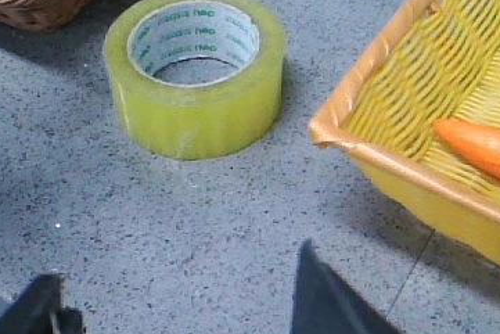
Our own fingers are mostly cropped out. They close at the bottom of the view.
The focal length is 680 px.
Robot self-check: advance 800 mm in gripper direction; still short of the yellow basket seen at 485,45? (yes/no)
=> no
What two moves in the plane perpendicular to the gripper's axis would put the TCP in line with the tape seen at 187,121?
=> To center the tape seen at 187,121 on the tool axis, the gripper moves 0.6 cm to the right and 6.1 cm down.
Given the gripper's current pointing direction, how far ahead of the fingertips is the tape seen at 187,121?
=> About 27.3 cm along the axis.
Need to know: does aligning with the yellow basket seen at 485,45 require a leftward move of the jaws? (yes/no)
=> no
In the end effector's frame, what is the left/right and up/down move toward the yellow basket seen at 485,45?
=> It's 19.5 cm to the right and 3.0 cm down in the gripper's frame.
